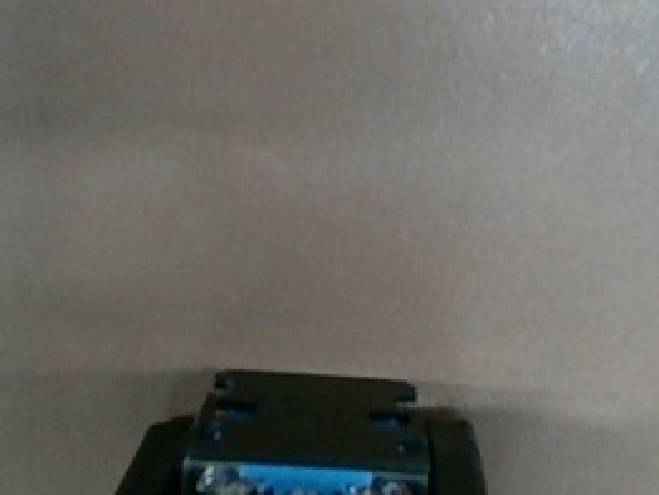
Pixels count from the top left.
**Estimate depth: point (x=484, y=43). Give it in millimetres. Just the number.**
144

**Please tell me the depth of point (x=96, y=157) as seen from the camera. Give it in millimetres. Just the number.**
150

**What is the depth value of point (x=411, y=129) in millimetres? Just the number.**
148

